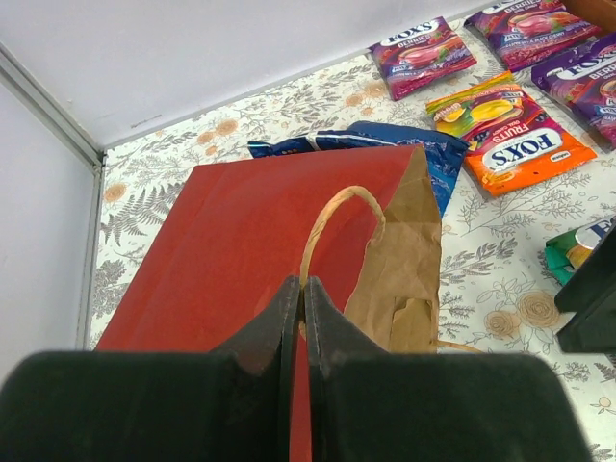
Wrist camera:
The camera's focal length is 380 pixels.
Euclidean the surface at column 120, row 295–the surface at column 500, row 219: 48.8cm.
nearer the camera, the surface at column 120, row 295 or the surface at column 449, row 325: The surface at column 449, row 325.
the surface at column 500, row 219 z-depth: 43.0cm.
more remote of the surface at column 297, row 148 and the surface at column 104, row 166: The surface at column 104, row 166.
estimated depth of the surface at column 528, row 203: 43.4cm.
